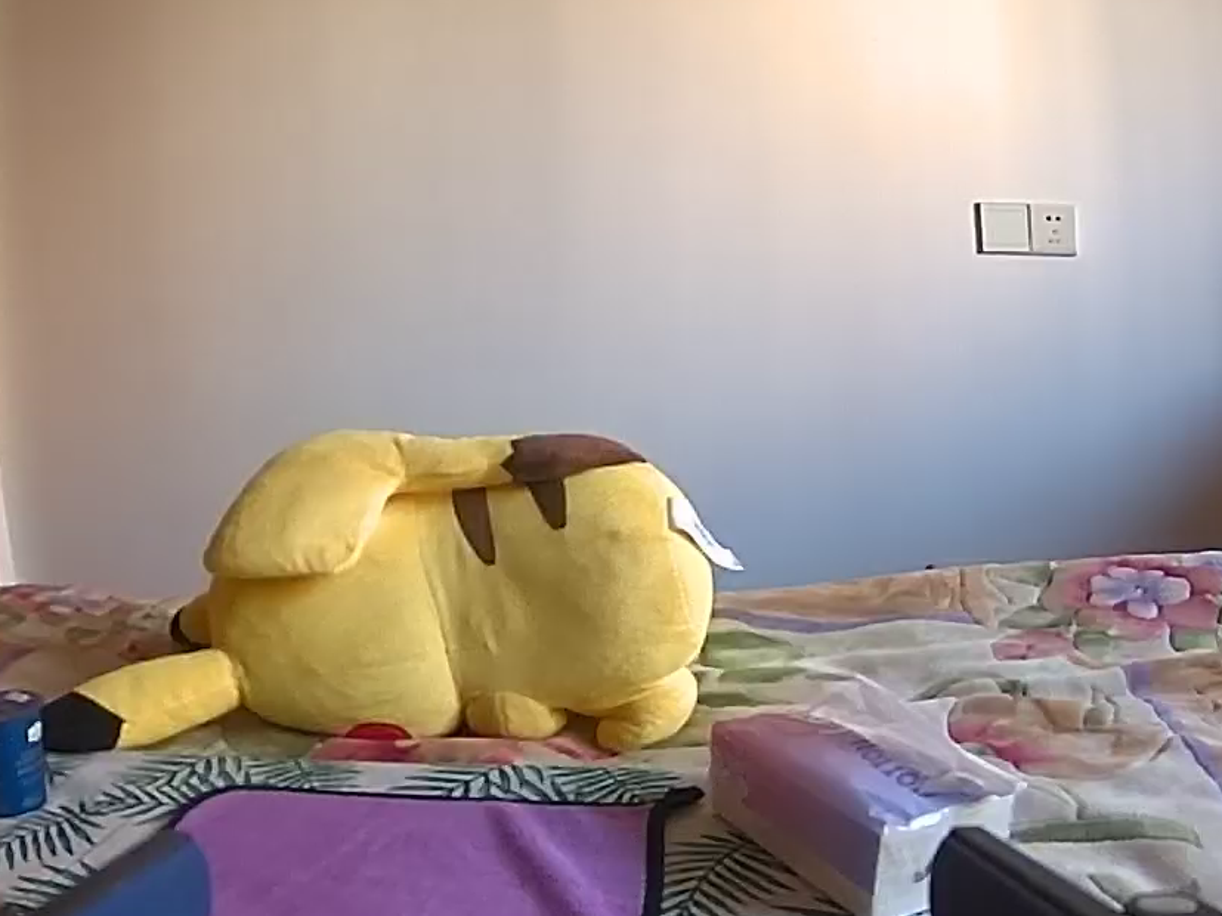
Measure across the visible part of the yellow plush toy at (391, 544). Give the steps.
True span ≈ 21.6 cm
Edge pixels: (391, 433), (391, 723)
Apparent span = 723 - 433 = 290 px
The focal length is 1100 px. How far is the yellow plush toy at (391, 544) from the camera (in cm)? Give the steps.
Distance from the camera = focal length · true span / apparent span = 1100 · 21.6 / 290 = 81.9 cm
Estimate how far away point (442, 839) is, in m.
0.583
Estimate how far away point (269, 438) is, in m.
1.885
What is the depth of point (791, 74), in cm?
161.4
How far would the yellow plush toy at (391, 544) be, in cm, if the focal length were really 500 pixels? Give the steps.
Distance from the camera = focal length · true span / apparent span = 500 · 21.6 / 290 = 37.2 cm
